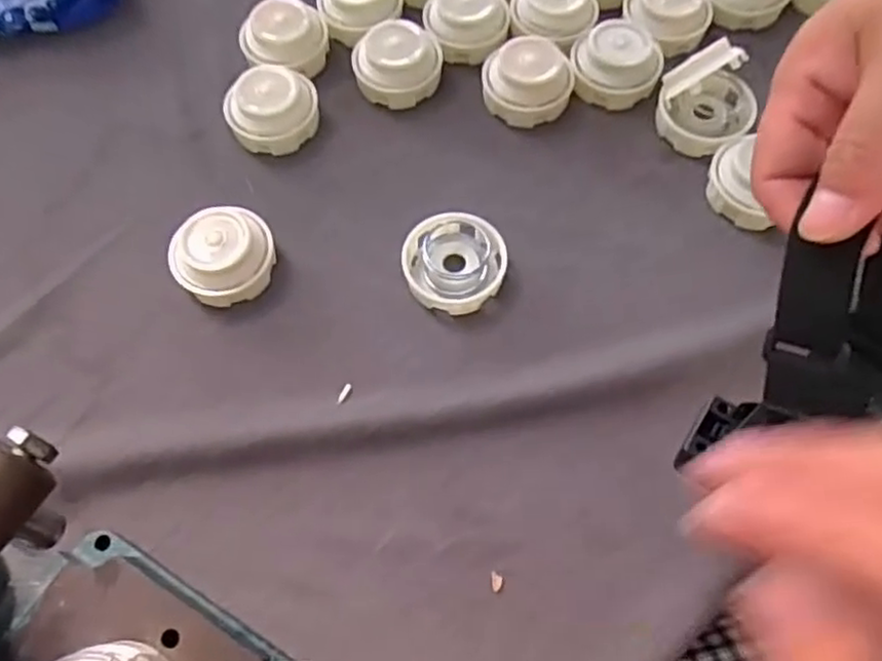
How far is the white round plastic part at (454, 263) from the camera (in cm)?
44.1
